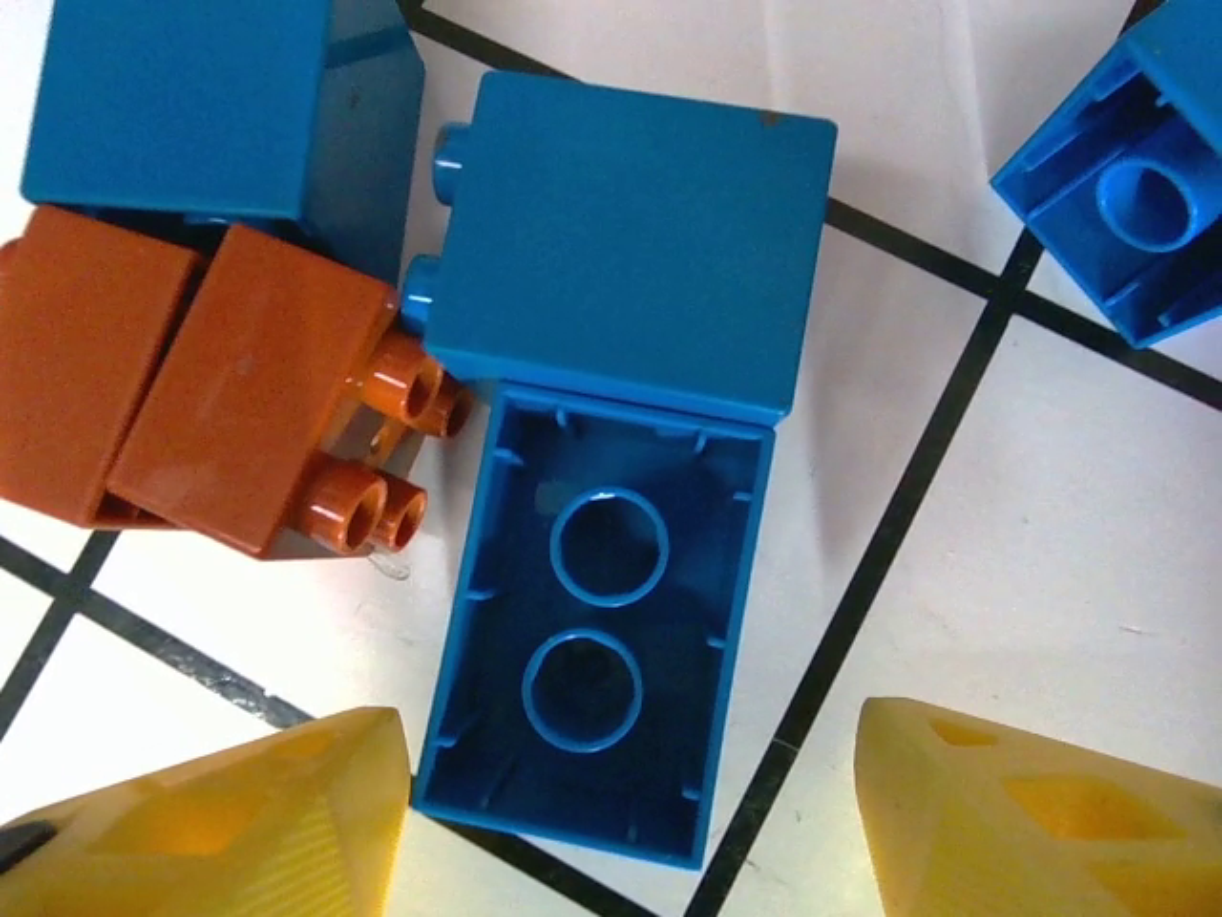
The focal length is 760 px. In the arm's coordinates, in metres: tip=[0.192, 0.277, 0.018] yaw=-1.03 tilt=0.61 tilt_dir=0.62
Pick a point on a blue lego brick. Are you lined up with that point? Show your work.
Blue lego brick: pixel (1114, 182)
Going straight down, the gripper lands at: (627, 745)
Gap right in the image ≈ 0.062 m
Gap up in the image ≈ 0.068 m
Image right, in the arm's axes = (cos(yaw), sin(yaw)) = (cos(-1.03), sin(-1.03)) = (0.515, -0.857)
Image up, in the arm's axes = (-sin(yaw), cos(yaw)) = (0.857, 0.515)
Move = gap right * image right + gap up * image up = 0.062 * (0.515, -0.857) + 0.068 * (0.857, 0.515) = (0.090, -0.018) m
New position = tip + move = (0.192, 0.277) + (0.090, -0.018) = (0.282, 0.259) m
Length of the move = sqrt(0.090^2 + (-0.018)^2) = 0.092 m
Lined up (within 0.02 m)? 0.092 >= 0.02, so no
